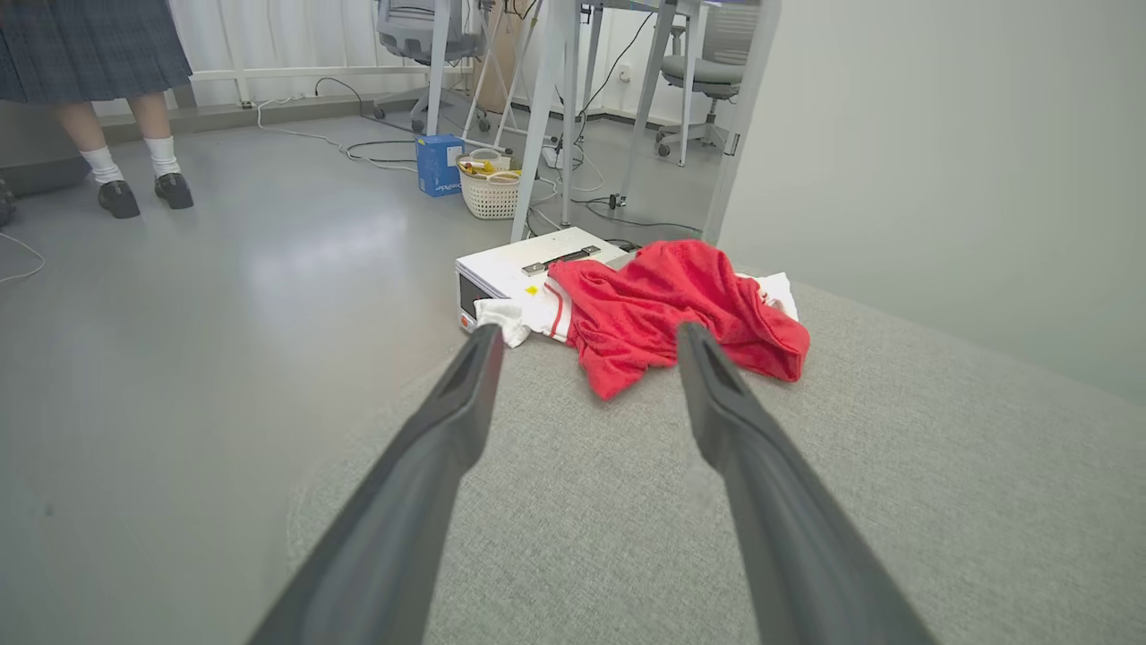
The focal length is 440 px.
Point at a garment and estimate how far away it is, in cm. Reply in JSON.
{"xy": [121, 43], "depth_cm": 103.5}
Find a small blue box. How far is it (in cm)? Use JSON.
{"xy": [440, 149], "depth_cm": 151.7}
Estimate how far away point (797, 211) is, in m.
0.680
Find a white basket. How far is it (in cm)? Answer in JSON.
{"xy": [487, 189], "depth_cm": 139.0}
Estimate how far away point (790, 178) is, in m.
0.666
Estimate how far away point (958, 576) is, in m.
0.208
